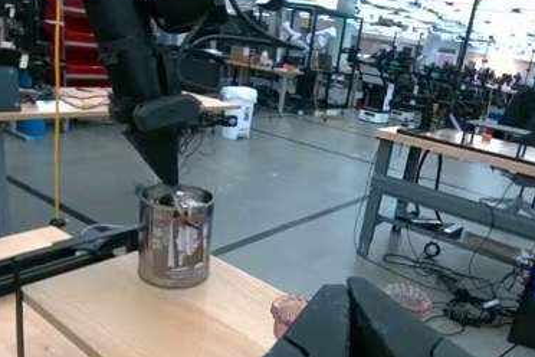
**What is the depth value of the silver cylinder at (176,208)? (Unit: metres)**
0.458 metres

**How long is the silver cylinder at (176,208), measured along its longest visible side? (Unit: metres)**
0.104 metres

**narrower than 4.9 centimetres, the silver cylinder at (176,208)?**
no

